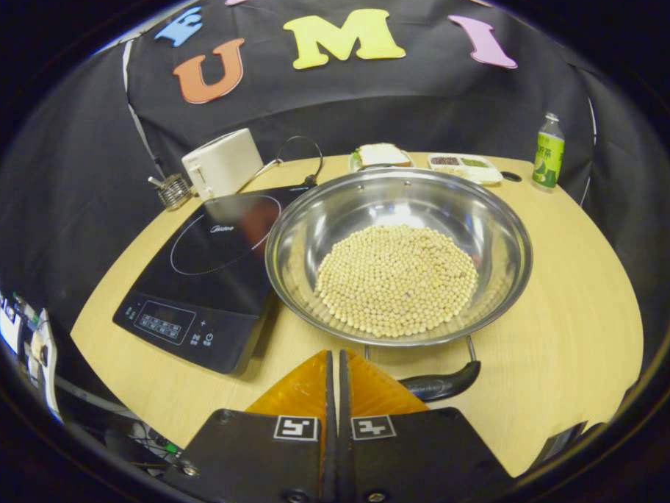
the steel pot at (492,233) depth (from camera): 23.1 centimetres
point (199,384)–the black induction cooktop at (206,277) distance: 14.6 centimetres
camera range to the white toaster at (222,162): 48.2 centimetres
